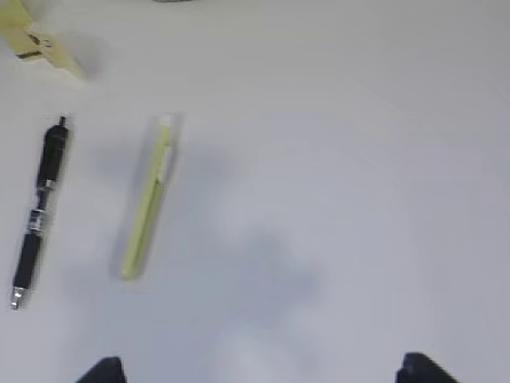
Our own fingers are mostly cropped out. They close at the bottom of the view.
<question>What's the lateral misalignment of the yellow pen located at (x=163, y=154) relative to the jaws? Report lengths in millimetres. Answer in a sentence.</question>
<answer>Lining my fingers up with the yellow pen takes a sideways move of 63 millimetres left.</answer>
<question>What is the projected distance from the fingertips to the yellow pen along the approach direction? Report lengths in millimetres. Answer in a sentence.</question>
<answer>Along where the gripper points, the separation between its tips and the yellow pen is 307 millimetres.</answer>
